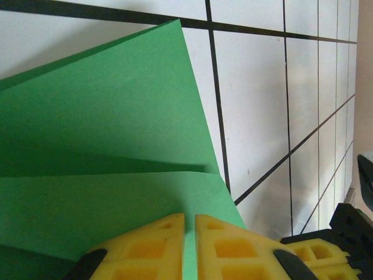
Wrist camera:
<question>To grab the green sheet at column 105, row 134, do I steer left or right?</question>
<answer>Left.</answer>
